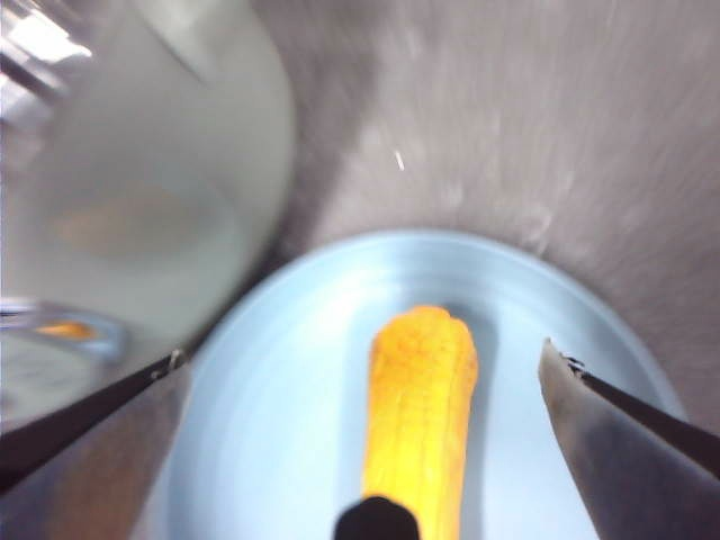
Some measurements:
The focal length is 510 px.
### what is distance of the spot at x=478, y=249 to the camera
0.215 meters

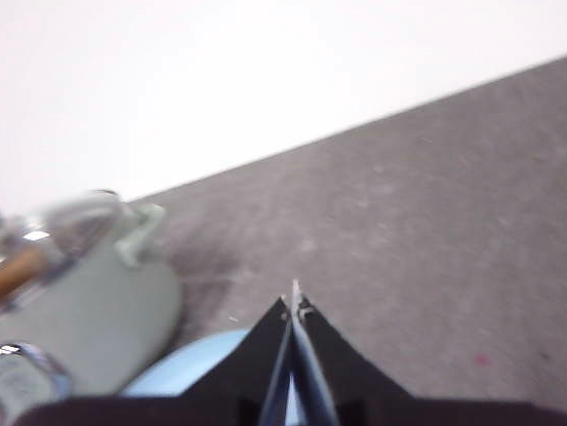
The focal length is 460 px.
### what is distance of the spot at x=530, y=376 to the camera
0.272 meters

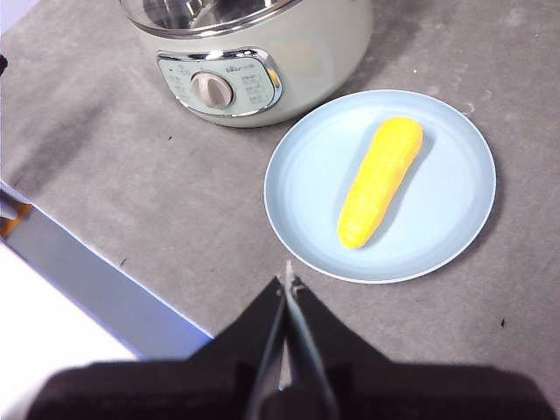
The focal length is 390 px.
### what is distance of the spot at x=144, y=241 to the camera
0.407 meters

